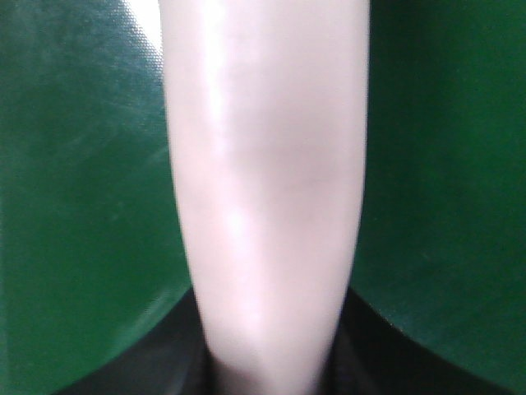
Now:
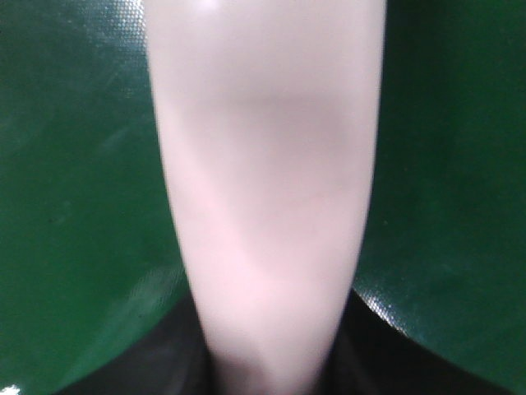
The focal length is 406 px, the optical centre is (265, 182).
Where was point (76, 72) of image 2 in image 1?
[137, 100]
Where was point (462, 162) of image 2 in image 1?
[434, 170]
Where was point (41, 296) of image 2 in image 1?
[91, 283]
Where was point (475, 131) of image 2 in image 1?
[442, 146]
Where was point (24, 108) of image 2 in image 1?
[93, 127]
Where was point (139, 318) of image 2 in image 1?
[173, 302]
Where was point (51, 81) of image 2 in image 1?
[116, 106]
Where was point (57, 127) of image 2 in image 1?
[118, 142]
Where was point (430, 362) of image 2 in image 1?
on the gripper
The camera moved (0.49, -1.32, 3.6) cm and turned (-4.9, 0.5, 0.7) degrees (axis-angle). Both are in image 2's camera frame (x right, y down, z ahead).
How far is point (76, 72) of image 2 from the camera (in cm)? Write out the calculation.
In image 1: (137, 100)
Lens distortion: small
Corrected for the turn = (137, 100) rotated by (4.9, -0.5, -0.7) degrees = (129, 64)
Parallax in x = 129 - 76 = 53 px
Pixels from centre = 129 - 265 = -136 px
Depth = (focal length · move right - pixels from centre · move ahead) / parallax = (406 · 0.49 - (-136) · 3.6) / 53 = (198.94 - (-489.6)) / 53 = 688.54 / 53 = 13.0 cm
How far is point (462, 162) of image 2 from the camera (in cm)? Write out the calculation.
In image 1: (434, 170)
Lens distortion: small
Corrected for the turn = (434, 170) rotated by (4.9, -0.5, -0.7) degrees = (431, 133)
Parallax in x = 431 - 462 = -31 px
Pixels from centre = 431 - 265 = 166 px
Depth = (focal length · move right - pixels from centre · move ahead) / parallax = (406 · 0.49 - 166 · 3.6) / (-31) = (198.94 - 597.6) / (-31) = -398.66 / (-31) = 12.9 cm
